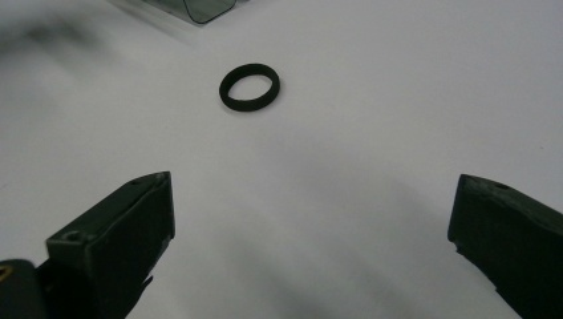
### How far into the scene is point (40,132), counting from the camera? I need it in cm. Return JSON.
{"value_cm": 21.9}

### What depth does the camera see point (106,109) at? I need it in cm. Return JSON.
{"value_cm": 22.5}

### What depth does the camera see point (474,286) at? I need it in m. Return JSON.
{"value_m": 0.117}

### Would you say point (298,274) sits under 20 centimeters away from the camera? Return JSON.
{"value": true}

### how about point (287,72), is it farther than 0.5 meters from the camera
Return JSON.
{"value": false}

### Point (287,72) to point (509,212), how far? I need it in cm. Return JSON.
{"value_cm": 18.2}

